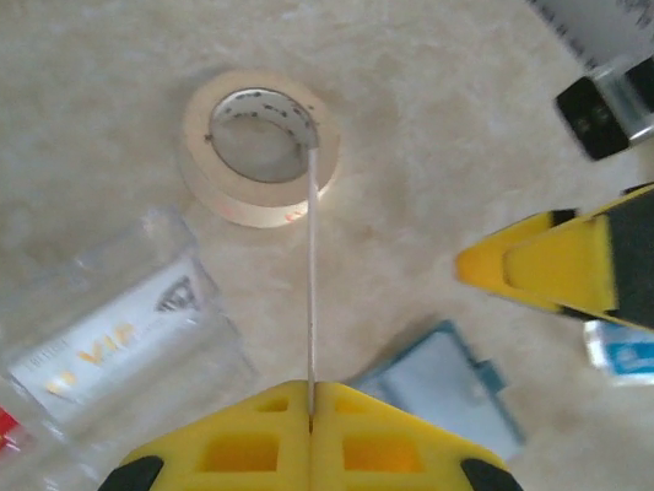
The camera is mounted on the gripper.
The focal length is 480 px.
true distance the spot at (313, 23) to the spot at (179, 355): 324 mm.
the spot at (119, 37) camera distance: 373 mm.
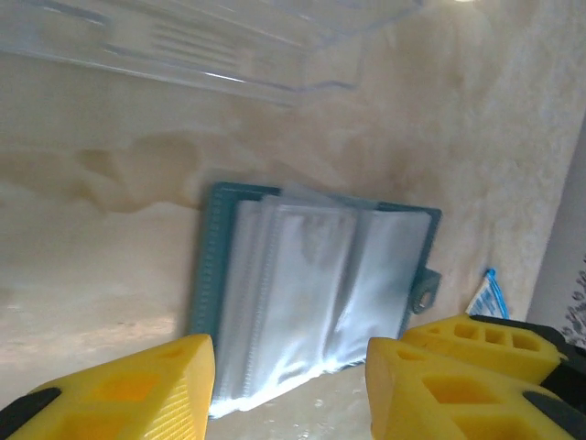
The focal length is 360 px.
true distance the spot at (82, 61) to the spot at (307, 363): 161 mm.
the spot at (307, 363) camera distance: 186 mm.
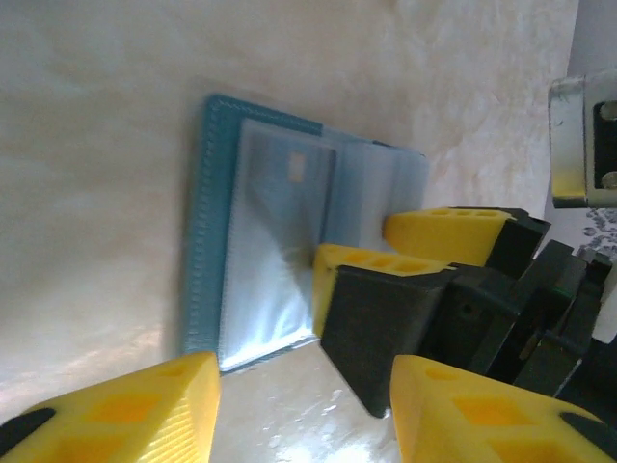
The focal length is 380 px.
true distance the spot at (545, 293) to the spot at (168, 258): 122 mm.
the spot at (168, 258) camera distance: 131 mm.
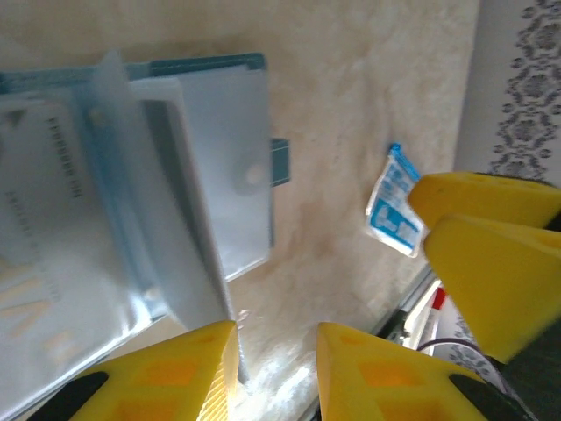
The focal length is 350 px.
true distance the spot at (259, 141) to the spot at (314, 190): 82 mm.
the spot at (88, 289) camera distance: 117 mm.
